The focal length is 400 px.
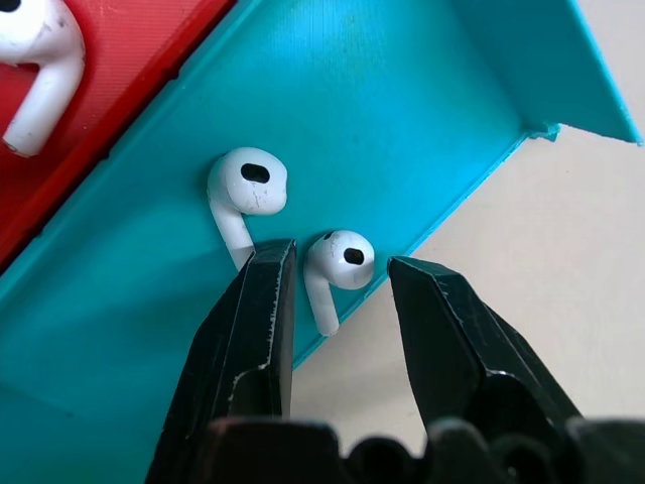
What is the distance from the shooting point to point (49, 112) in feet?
0.249

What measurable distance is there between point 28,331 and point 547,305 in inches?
6.05

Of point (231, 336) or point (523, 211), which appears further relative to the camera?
point (523, 211)

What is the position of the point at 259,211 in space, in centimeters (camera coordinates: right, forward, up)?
(-1.3, 8.9, 0.6)

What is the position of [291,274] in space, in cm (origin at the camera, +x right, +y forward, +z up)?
(-0.6, 9.8, -0.8)

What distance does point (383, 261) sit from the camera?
0.374 ft

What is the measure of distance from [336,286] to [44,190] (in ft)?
0.213

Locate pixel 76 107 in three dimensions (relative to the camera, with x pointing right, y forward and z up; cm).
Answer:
(-4.9, 8.0, 2.7)

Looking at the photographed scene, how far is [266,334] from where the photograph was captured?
6.4 centimetres

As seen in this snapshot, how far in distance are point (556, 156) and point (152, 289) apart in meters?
0.120

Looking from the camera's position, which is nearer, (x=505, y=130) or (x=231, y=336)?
(x=231, y=336)

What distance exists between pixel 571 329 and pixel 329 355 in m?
0.092

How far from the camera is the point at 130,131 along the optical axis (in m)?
0.063

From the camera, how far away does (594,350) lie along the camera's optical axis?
150mm

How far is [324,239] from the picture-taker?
0.103 metres

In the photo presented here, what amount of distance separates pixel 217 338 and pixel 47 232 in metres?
0.032

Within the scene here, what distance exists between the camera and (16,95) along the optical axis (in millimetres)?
77

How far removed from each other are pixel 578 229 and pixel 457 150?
0.056 m

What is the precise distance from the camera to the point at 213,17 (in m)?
0.062

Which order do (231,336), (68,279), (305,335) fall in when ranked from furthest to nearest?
(305,335) → (68,279) → (231,336)

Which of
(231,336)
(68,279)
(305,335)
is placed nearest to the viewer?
(231,336)

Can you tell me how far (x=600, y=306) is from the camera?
0.470 ft

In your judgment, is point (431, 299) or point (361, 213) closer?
point (431, 299)
